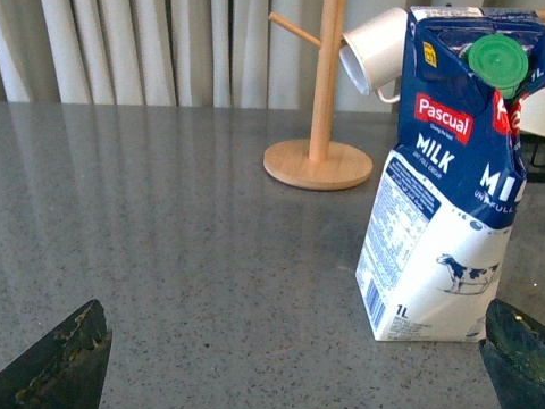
<question>How far from the camera would you say pixel (209, 35) is (cm)?</question>
<answer>70.0 cm</answer>
<question>Depth reading at pixel (136, 316) (cm)?</question>
<answer>30.5 cm</answer>
<question>Give the depth of pixel (27, 151) relative to the camera. [cm]</question>
<answer>54.6 cm</answer>
<question>Compare the depth of pixel (210, 316) and pixel (92, 23). Which is farther?</question>
<answer>Pixel (92, 23)</answer>
<question>Pixel (192, 297) — depth (cm)?</question>
<answer>32.8 cm</answer>
